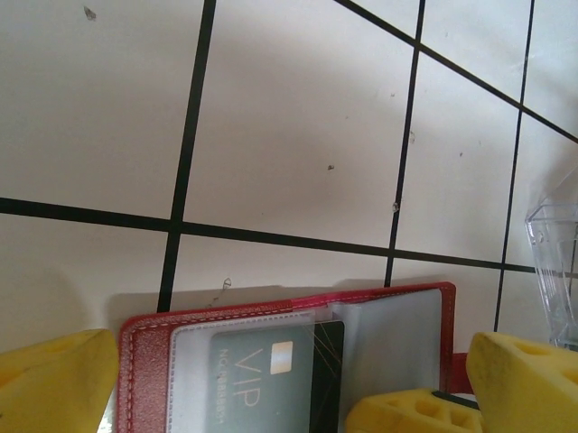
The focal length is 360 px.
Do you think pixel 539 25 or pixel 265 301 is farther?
pixel 539 25

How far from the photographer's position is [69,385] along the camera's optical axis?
0.247 feet

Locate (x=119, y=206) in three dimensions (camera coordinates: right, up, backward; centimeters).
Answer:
(-5.0, 0.4, -10.5)

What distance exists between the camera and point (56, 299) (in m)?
0.098

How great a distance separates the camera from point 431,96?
176 mm

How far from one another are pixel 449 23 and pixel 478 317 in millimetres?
162

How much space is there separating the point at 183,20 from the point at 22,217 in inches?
2.97

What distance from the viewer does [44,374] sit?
69 millimetres

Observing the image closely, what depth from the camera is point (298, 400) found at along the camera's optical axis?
132 millimetres

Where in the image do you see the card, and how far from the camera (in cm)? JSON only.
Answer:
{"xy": [271, 370], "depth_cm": 12.6}

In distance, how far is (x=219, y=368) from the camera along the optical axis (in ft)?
0.382

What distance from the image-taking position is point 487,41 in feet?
0.655

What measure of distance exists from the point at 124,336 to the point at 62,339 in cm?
2.1

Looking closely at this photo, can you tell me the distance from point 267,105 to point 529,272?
8.41 inches

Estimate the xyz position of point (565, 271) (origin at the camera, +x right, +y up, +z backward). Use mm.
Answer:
(205, -39, -260)

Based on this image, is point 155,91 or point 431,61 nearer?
point 155,91

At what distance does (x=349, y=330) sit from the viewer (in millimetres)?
145

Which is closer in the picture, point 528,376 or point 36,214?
point 528,376
